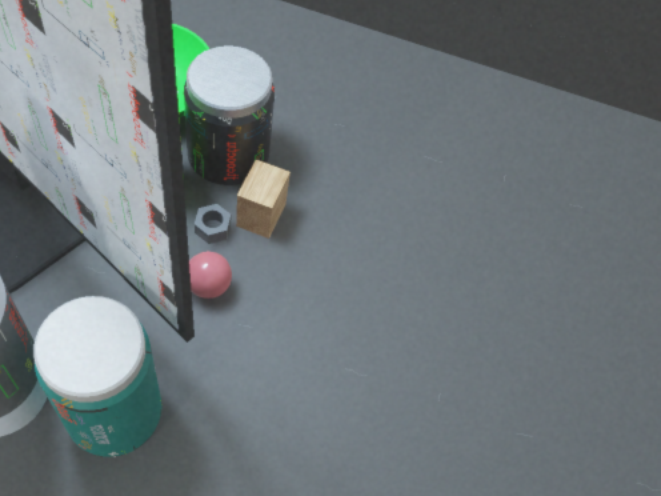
how far away is the spot at pixel (16, 338) from the camera in this shot
About 52.8 cm.
Between the nut near (212, 215) and the jar near (99, 375), what's closest to the camera?
The jar.
Which is nearest the camera out of the spot at pixel (81, 224) and the block near (261, 199)?
The spot at pixel (81, 224).
At what distance from the camera does the spot at pixel (13, 247) appear?
About 68.3 cm.
What's the distance between the block near (261, 199) and the jar near (99, 375)?
About 25.5 cm.
Say which is nearer to the lens: the spot at pixel (109, 391) or the spot at pixel (420, 298).
The spot at pixel (109, 391).
